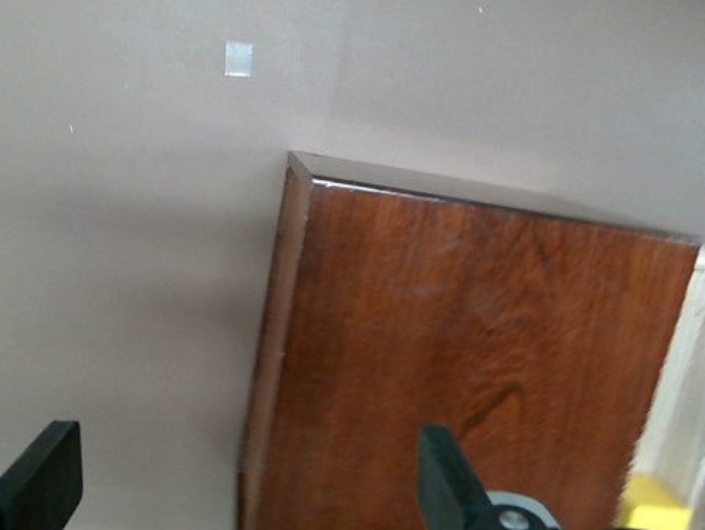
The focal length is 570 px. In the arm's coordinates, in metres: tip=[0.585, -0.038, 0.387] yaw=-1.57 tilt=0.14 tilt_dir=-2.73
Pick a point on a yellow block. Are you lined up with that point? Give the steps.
Yellow block: at (652, 507)
Where the gripper would land: (250, 199)
Offset right in the picture ≈ 0.312 m
Offset up in the picture ≈ -0.228 m
Picture right, in the arm's axes = (cos(yaw), sin(yaw)) = (cos(-1.57), sin(-1.57)) = (0.001, -1.000)
Picture up, in the arm's axes = (-sin(yaw), cos(yaw)) = (1.000, 0.001)
Move = offset right · picture right + offset up · picture up = 0.312 · (0.001, -1.000) + (-0.228) · (1.000, 0.001) = (-0.228, -0.312) m
Target = tip + move = (0.585, -0.038) + (-0.228, -0.312) = (0.357, -0.350) m
Distance to move = √((-0.228)² + (-0.312)²) = 0.386 m
Lined up (within 0.02 m)? 0.386 ≥ 0.02, so no
